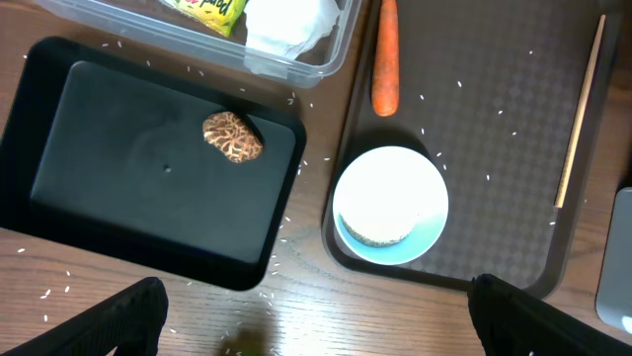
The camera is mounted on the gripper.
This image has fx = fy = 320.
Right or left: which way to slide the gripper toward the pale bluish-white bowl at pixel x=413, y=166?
Right.
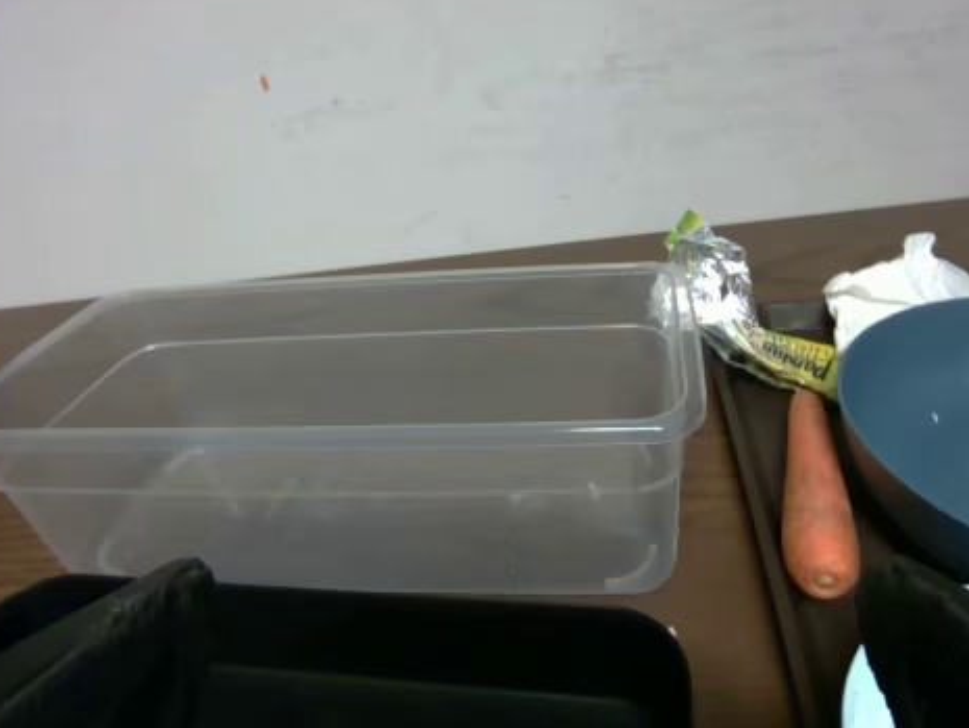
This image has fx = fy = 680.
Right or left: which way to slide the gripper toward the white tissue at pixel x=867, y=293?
Right.
